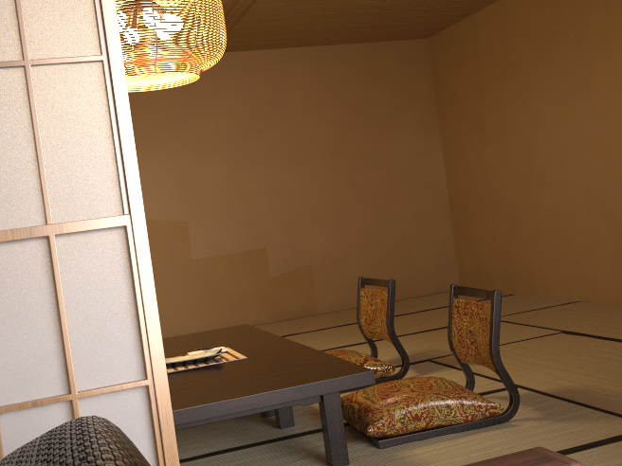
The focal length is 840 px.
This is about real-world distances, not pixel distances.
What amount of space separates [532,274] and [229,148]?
2.88 m

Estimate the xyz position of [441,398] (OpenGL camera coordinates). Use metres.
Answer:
(0.53, -0.67, -3.41)

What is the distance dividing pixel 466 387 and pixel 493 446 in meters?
0.74

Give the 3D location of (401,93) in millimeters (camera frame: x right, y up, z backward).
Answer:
(881, 1360, -8161)

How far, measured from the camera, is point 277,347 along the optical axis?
13.0 ft

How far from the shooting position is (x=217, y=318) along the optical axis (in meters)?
7.57

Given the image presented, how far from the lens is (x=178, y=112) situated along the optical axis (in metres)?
7.49

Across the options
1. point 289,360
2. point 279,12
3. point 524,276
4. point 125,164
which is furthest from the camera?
point 524,276

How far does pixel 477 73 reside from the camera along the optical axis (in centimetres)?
746

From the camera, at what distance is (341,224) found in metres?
7.95

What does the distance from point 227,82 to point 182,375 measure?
4.55 metres

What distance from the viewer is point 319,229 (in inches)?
310

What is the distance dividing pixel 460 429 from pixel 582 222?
337 cm

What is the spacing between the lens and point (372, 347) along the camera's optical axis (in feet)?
16.3

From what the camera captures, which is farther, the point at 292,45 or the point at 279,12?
the point at 292,45

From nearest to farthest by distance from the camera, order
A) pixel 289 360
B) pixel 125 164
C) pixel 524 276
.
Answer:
pixel 125 164 → pixel 289 360 → pixel 524 276

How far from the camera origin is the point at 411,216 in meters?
8.17

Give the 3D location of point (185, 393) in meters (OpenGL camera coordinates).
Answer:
(-0.47, -0.60, -3.15)

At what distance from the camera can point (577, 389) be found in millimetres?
3818

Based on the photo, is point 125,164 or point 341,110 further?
point 341,110

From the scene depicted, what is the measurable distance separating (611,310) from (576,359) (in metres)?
1.58

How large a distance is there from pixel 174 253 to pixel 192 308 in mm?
516

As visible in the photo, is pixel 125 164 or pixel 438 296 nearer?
pixel 125 164
